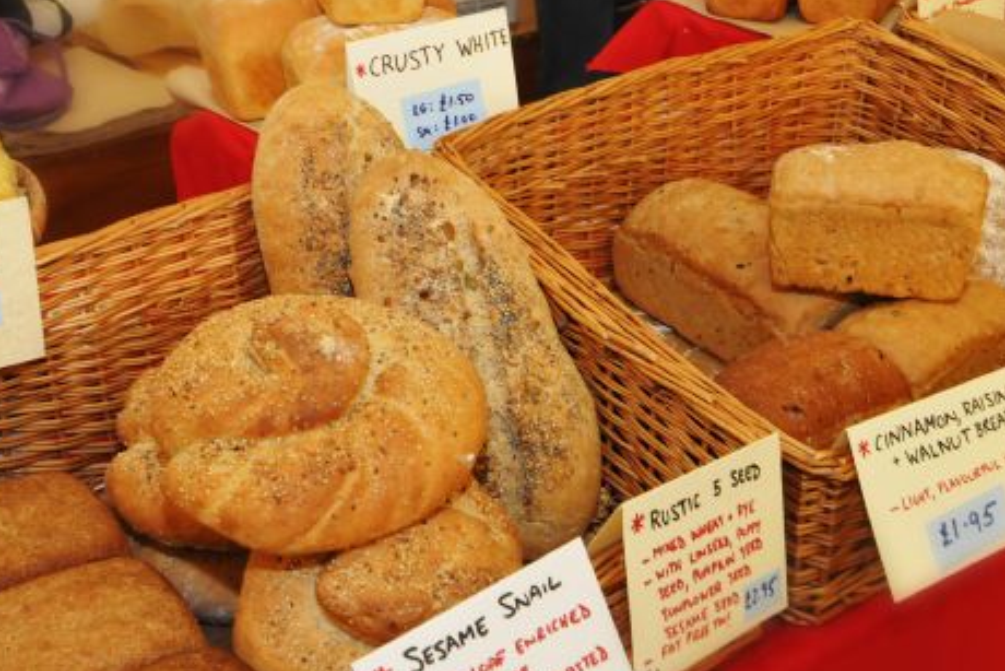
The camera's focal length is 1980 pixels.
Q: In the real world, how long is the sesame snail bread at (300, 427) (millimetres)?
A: 214
